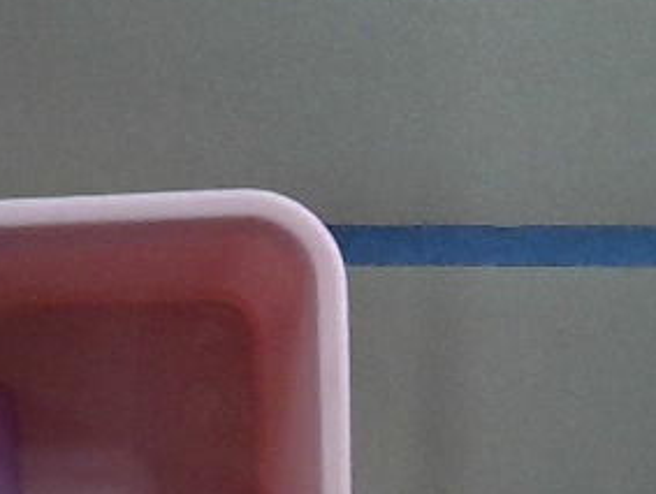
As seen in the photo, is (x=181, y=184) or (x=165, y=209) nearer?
(x=165, y=209)

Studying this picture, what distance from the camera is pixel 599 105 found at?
278 millimetres

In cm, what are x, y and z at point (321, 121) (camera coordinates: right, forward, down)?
(-0.2, 27.2, -3.1)

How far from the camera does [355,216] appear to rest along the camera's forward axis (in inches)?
10.62

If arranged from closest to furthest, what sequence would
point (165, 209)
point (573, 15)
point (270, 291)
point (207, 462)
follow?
point (165, 209) < point (270, 291) < point (207, 462) < point (573, 15)

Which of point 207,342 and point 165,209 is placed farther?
point 207,342

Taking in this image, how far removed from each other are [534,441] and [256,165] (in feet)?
0.315

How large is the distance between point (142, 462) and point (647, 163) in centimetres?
14.4

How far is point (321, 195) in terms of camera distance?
0.884 feet

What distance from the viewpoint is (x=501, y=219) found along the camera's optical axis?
0.273m

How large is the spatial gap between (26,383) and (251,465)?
5.9cm

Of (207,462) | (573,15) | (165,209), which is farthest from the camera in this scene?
(573,15)

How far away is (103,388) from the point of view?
0.845 ft

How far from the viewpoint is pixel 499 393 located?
26.9cm

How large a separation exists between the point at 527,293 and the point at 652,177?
4.2cm

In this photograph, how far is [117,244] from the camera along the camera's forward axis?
0.591ft

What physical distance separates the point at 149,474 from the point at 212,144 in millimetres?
83

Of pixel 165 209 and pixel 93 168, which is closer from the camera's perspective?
pixel 165 209

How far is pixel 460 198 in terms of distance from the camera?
0.273m

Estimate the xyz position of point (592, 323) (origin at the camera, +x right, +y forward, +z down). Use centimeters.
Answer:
(6.4, 27.2, 1.9)

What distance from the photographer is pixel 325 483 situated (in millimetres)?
160

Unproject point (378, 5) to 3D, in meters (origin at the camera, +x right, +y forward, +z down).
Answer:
(0.012, 0.276, -0.060)

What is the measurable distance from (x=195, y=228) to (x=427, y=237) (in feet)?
0.367
